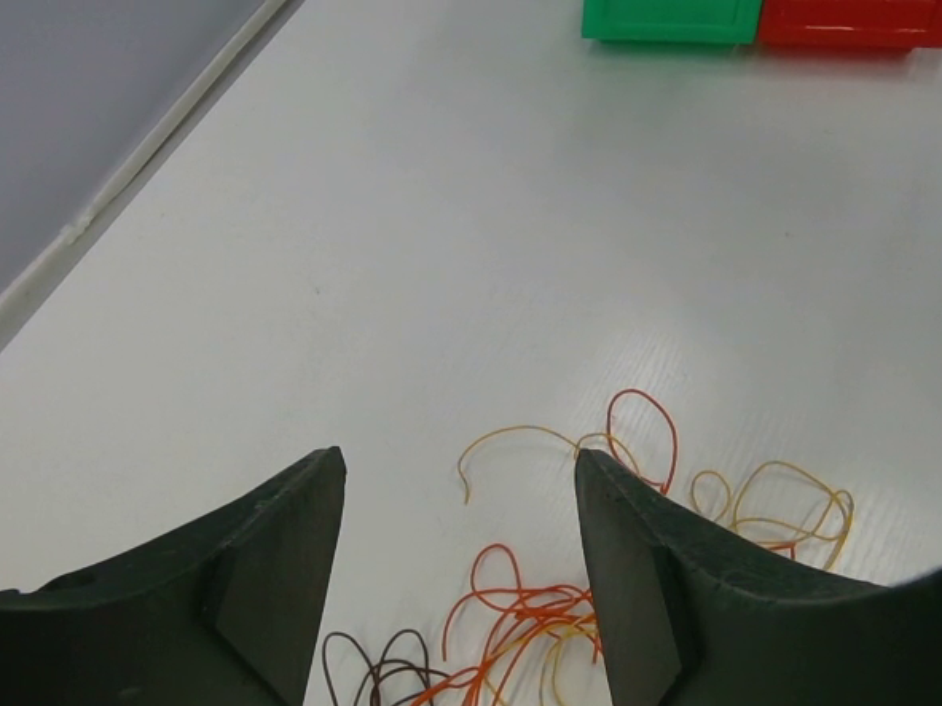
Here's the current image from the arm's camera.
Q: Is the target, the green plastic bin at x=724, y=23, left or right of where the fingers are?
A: right
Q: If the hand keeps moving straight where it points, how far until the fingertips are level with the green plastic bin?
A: 15.1 inches
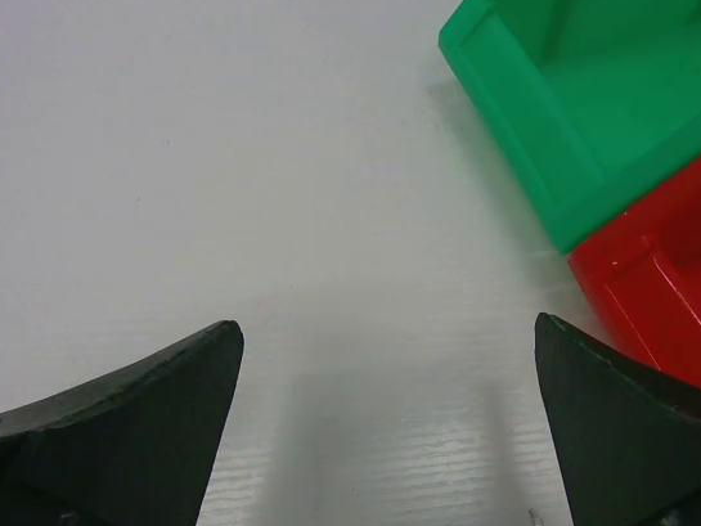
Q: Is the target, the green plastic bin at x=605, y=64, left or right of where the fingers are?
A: right
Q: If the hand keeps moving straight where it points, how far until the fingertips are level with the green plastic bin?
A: 6.6 inches
